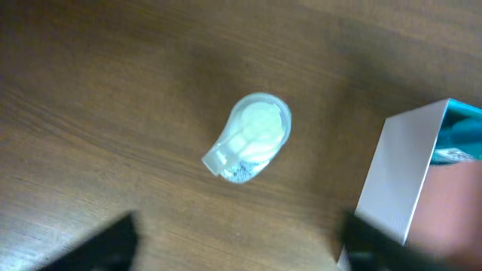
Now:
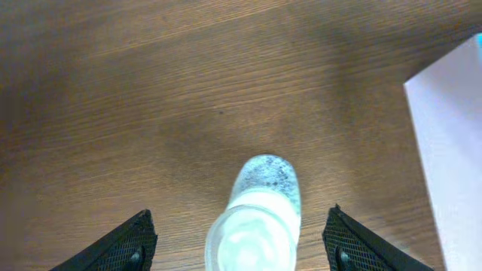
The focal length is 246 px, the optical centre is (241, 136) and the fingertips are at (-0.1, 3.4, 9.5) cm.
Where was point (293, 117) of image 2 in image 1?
[298, 98]
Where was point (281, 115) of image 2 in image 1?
[290, 92]
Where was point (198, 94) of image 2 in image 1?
[238, 41]
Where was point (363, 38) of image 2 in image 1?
[377, 72]
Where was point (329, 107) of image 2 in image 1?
[327, 107]
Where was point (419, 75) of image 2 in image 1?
[399, 116]
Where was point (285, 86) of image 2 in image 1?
[304, 74]
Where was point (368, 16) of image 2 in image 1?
[388, 60]
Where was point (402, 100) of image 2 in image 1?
[377, 130]
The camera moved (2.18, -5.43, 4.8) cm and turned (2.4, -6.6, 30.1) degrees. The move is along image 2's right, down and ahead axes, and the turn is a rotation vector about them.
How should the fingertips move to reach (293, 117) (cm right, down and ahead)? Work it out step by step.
Same point in image 1: (298, 98)
Lens distortion: small
Corrected for the turn = (298, 98) rotated by (-2.4, 6.6, -30.1) degrees = (302, 76)
Parallax in y = 76 - 117 = -41 px
Pixels from centre = 76 - 136 = -60 px
Depth = (focal length * move down - pixels from centre * move ahead) / parallax = (246 * (-5.43) - (-60) * 4.8) / (-41) = (-1335.78 - (-288)) / (-41) = -1047.78 / (-41) = 25.6 cm
Right of the camera = (x - centre x) * depth / focal length = (293 - 241) * 25.6 / 246 = 5.4 cm
Down from the camera = (y - centre y) * depth / focal length = (117 - 136) * 25.6 / 246 = -2.0 cm
Offset = (right, down, depth) - fingertips = (5.4, -2.0, 25.6) - (-0.1, 3.4, 9.5) = (5.5, -5.4, 16.1) cm
Is that point where the fingertips would close? no
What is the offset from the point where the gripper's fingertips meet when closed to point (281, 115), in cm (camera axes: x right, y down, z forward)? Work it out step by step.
Same point in image 1: (290, 92)
Lens distortion: small
Corrected for the turn = (290, 92) rotated by (-2.4, 6.6, -30.1) degrees = (292, 75)
Parallax in y = 75 - 115 = -40 px
Pixels from centre = 75 - 136 = -61 px
Depth = (focal length * move down - pixels from centre * move ahead) / parallax = (246 * (-5.43) - (-61) * 4.8) / (-40) = (-1335.78 - (-292.8)) / (-40) = -1042.98 / (-40) = 26.1 cm
Right of the camera = (x - centre x) * depth / focal length = (281 - 241) * 26.1 / 246 = 4.2 cm
Down from the camera = (y - centre y) * depth / focal length = (115 - 136) * 26.1 / 246 = -2.2 cm
Offset = (right, down, depth) - fingertips = (4.2, -2.2, 26.1) - (-0.1, 3.4, 9.5) = (4.3, -5.6, 16.6) cm
Is that point where the fingertips would close? no
